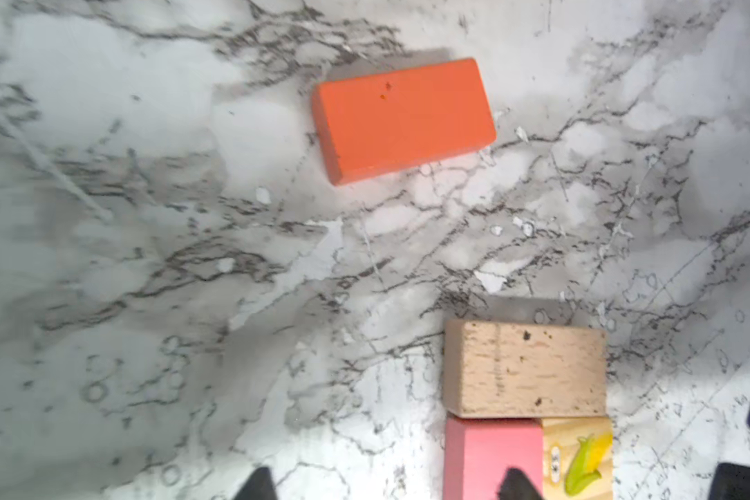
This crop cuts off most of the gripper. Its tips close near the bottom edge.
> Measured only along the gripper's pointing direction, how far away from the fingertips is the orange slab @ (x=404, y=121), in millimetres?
92 millimetres
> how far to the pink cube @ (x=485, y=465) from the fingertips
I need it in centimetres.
6.9 centimetres
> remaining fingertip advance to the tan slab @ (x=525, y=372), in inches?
2.4 inches
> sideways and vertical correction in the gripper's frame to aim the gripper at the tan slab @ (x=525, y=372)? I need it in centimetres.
5.0 centimetres to the right, 2.4 centimetres down
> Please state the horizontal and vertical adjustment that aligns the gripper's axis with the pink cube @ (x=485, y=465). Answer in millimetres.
34 millimetres to the right, 43 millimetres down
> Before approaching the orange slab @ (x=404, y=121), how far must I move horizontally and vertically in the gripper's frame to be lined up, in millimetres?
9 millimetres to the right, 49 millimetres up
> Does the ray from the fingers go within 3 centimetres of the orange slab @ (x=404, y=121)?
Nope
